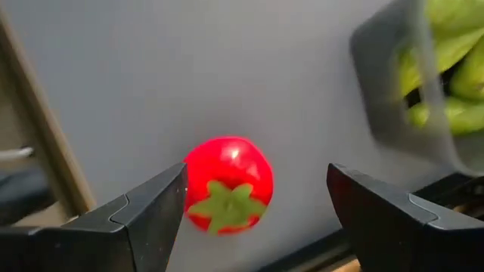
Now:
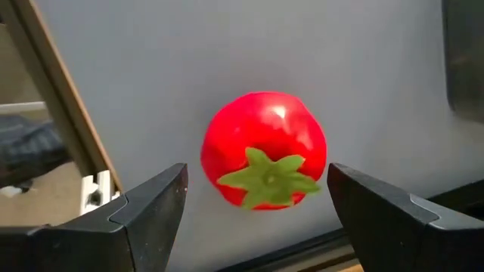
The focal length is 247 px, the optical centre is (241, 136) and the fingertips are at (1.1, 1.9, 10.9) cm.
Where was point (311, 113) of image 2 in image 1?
[260, 152]
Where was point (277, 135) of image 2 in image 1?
[232, 170]
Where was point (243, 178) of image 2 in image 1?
[207, 206]
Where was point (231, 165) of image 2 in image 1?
[197, 196]
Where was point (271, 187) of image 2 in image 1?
[230, 212]
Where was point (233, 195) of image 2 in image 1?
[201, 221]
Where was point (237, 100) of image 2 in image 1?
[203, 145]
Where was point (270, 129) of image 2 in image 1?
[227, 165]
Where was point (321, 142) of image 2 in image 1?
[267, 174]
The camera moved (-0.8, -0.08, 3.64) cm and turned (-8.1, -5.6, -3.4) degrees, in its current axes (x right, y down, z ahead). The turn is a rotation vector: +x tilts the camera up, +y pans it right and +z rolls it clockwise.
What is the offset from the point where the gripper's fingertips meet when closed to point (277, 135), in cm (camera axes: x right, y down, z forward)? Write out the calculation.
In image 1: (232, 170)
Lens distortion: small
With the camera's turn undone = (232, 170) rotated by (8.1, 5.6, 3.4) degrees = (255, 135)
Shift in x = 255 − 277 = -22 px
Pixels from centre = 255 − 241 = 14 px
Depth = (focal length × move right − pixels from centre × move ahead) / shift = (247 × (-0.8) − 14 × 3.64) / (-22) = (-197.6 − 50.96) / (-22) = -248.56 / (-22) = 11.3 cm
Right of the camera = (x − centre x) × depth / focal length = (277 − 241) × 11.3 / 247 = 1.6 cm
Down from the camera = (y − centre y) × depth / focal length = (135 − 136) × 11.3 / 247 = 0.0 cm
Offset = (right, down, depth) − fingertips = (1.6, 0.0, 11.3) − (1.1, 1.9, 10.9) = (0.5, -1.9, 0.4) cm
Would closing now pinch that exact spot? maybe
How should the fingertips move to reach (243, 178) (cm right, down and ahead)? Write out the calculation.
In image 1: (207, 206)
Lens distortion: small
With the camera's turn undone = (207, 206) rotated by (8.1, 5.6, 3.4) degrees = (229, 168)
Shift in x = 229 − 243 = -14 px
Pixels from centre = 229 − 241 = -12 px
Depth = (focal length × move right − pixels from centre × move ahead) / shift = (247 × (-0.8) − (-12) × 3.64) / (-14) = (-197.6 − (-43.68)) / (-14) = -153.92 / (-14) = 11.0 cm
Right of the camera = (x − centre x) × depth / focal length = (243 − 241) × 11.0 / 247 = 0.1 cm
Down from the camera = (y − centre y) × depth / focal length = (178 − 136) × 11.0 / 247 = 1.9 cm
Offset = (right, down, depth) − fingertips = (0.1, 1.9, 11.0) − (1.1, 1.9, 10.9) = (-1.0, 0.0, 0.1) cm
Would closing now pinch that exact spot? yes
